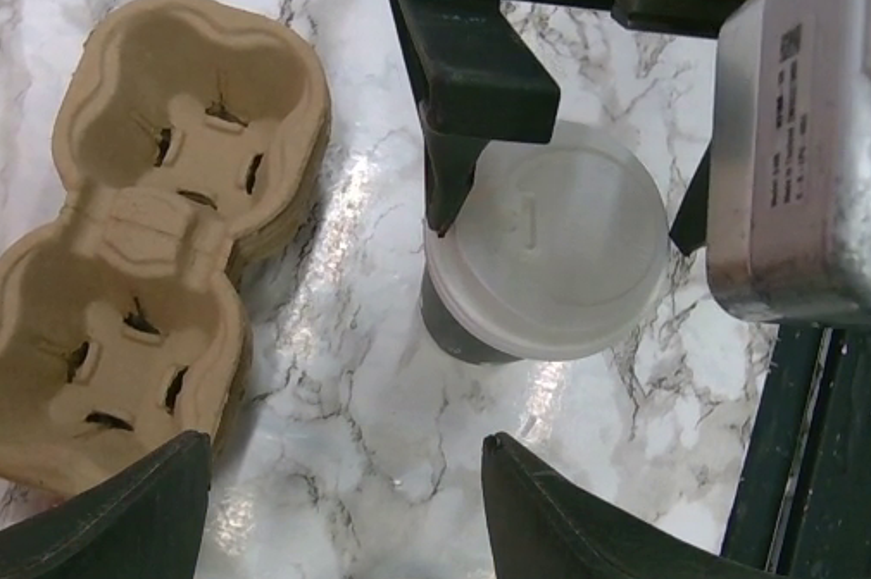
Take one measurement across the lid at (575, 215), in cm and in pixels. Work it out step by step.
Real span ≈ 8.6 cm
Edge pixels: (488, 343), (623, 147)
Apparent span = sqrt((623 - 488)^2 + (343 - 147)^2) = 238 px
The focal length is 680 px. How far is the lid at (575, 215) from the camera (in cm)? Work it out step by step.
Distance = focal length * real span / apparent span = 680 * 8.6 / 238 = 24.6 cm
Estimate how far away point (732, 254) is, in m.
0.09
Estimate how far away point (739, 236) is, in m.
0.08
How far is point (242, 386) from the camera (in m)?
0.28
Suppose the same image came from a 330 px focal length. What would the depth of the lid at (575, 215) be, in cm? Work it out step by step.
Distance = focal length * real span / apparent span = 330 * 8.6 / 238 = 11.9 cm
